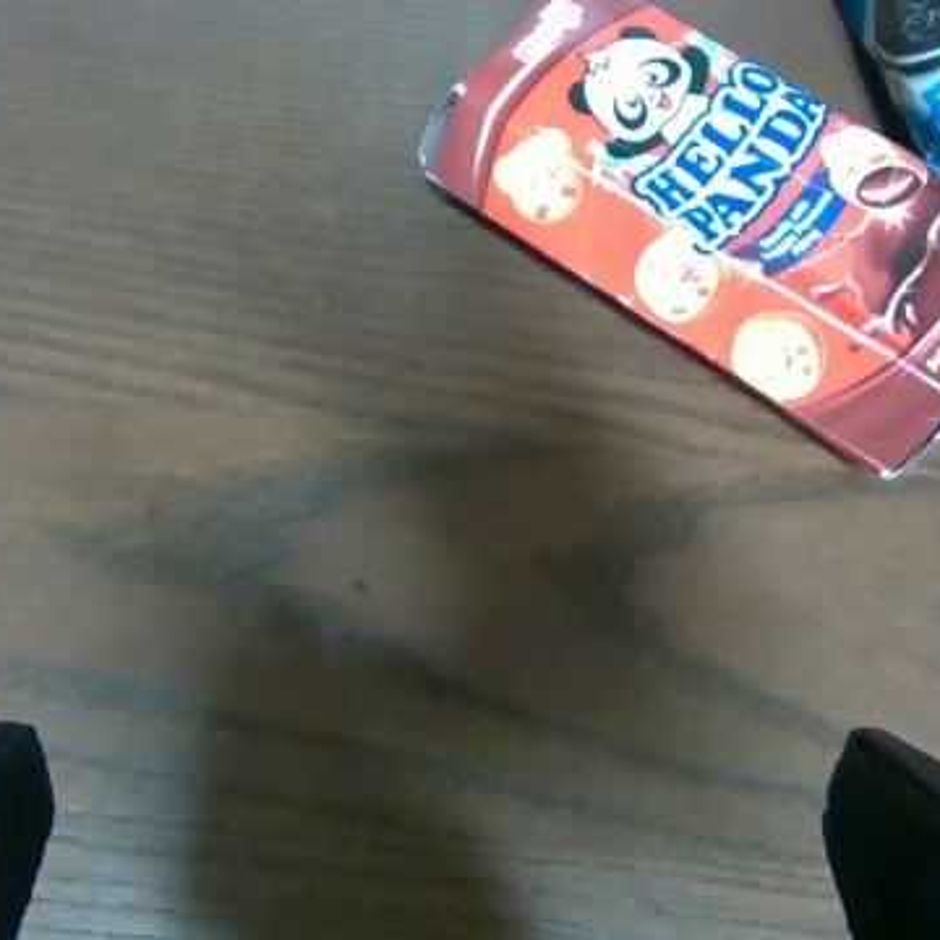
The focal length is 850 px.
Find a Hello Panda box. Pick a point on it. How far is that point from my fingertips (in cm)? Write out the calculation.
Where the fingertips would meet: at (425, 773), depth ≈ 9.5 cm
Hello Panda box: at (740, 223), depth ≈ 19.8 cm
Ahead = object depth − fingertip depth = 19.8 − 9.5 = 10.3 cm
Right of the fingertips ≈ 7.3 cm
Down from the fingertips ≈ -9.2 cm
Total distance = √(ahead² + right² + down²) = √(10.3² + 7.3² + (-9.2)²) = 15.6 cm
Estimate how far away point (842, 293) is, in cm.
19.3
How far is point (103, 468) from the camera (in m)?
0.210
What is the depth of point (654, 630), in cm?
20.1
